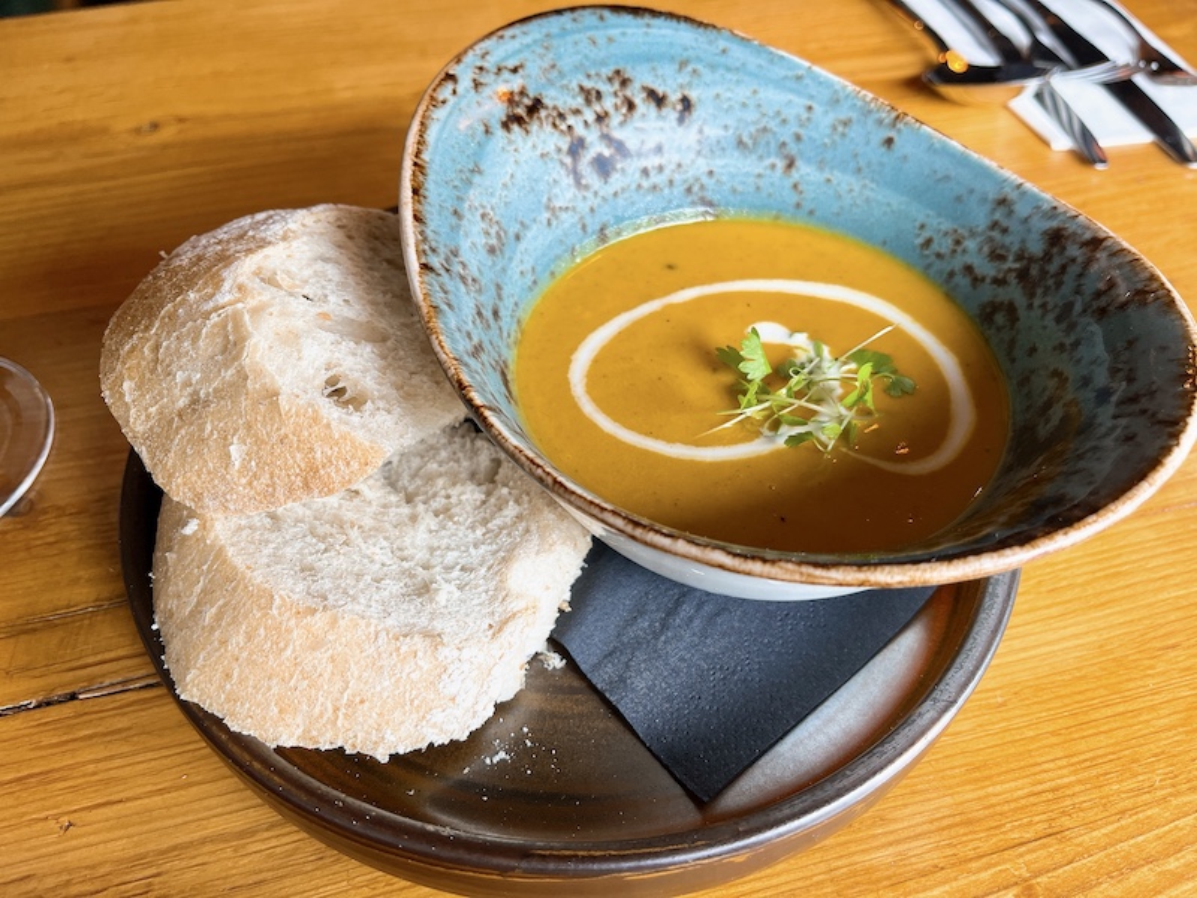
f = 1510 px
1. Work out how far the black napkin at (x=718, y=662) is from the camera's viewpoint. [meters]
~0.35 meters
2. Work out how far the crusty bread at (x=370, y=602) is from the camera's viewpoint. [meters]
~0.34 meters
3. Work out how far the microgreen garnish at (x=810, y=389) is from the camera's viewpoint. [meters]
~0.39 meters
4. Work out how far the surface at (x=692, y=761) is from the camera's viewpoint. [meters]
~0.33 meters
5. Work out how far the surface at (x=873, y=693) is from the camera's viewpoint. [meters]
~0.34 meters
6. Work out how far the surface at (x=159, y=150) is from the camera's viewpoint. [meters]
~0.49 meters
